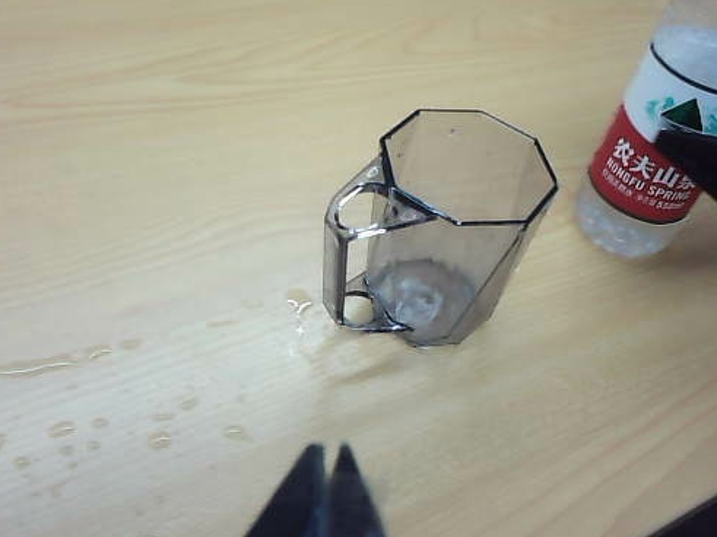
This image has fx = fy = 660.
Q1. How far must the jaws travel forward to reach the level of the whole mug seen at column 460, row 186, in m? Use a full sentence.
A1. To be level with the whole mug seen at column 460, row 186, the gripper must still advance 0.25 meters.

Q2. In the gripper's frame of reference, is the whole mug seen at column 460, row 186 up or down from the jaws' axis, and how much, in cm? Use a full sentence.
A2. For the arm to point straight at the whole mug seen at column 460, row 186, its up/down shift in the gripper frame is 8 centimeters down.

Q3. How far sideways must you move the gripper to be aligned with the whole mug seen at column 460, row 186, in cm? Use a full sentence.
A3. The side-to-side move that centers the gripper on the whole mug seen at column 460, row 186 is 4 centimeters to the right.

